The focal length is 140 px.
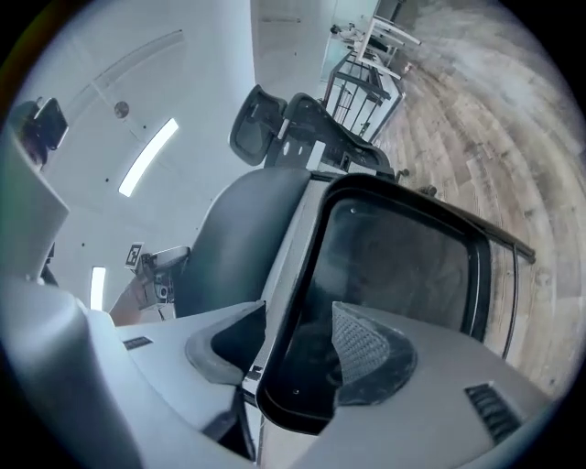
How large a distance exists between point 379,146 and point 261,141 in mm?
2168

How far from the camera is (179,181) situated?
2569 mm

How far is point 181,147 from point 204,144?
0.686m

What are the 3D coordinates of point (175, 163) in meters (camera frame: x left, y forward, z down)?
(2.668, 2.262, -1.468)

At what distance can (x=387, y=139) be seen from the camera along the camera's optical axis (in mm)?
1539

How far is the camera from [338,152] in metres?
0.658

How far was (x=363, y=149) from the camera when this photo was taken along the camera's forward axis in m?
0.697

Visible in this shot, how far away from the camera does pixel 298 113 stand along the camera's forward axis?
0.492 m

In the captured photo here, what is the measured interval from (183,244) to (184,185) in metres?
1.697

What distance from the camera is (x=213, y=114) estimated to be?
2387 millimetres

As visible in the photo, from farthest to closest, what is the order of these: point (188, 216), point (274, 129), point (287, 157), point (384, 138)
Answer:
point (188, 216) > point (384, 138) > point (287, 157) > point (274, 129)

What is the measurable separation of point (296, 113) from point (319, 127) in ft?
0.425

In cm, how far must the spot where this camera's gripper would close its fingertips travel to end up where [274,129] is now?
57.1

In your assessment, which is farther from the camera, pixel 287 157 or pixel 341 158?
pixel 341 158

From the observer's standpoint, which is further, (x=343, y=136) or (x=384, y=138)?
(x=384, y=138)

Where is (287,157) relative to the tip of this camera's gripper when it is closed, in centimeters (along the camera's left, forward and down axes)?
(3.7, 44.1, -36.6)

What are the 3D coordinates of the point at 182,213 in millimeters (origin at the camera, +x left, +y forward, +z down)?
(3027, 3025, -441)

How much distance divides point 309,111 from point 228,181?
16.060 ft

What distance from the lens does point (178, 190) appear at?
2.632 m

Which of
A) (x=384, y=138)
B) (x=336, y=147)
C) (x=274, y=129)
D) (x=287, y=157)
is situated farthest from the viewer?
(x=384, y=138)

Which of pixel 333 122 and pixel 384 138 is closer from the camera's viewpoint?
pixel 333 122

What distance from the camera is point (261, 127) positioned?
0.450 meters

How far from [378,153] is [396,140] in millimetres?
1119

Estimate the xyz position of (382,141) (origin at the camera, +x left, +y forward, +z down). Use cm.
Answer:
(-130.7, 171.7, -137.3)

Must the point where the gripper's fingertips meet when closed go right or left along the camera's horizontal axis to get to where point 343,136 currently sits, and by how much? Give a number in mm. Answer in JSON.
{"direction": "right", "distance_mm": 254}

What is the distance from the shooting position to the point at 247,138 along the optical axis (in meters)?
0.457
